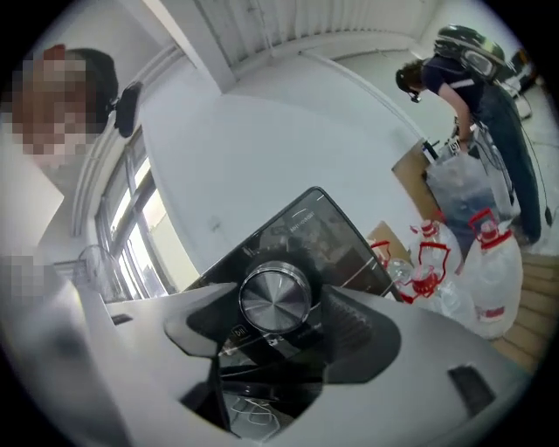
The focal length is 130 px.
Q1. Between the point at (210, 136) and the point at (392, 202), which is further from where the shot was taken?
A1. point at (210, 136)

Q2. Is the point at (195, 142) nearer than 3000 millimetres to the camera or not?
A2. yep

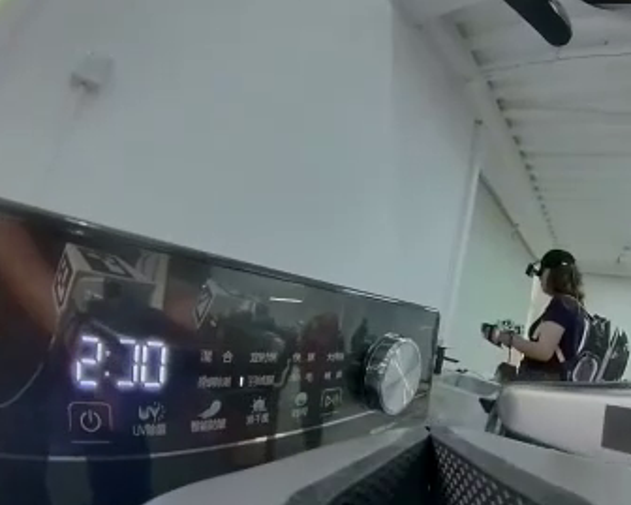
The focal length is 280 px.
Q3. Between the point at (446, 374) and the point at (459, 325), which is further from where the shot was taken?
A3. point at (459, 325)

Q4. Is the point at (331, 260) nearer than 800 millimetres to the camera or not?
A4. nope

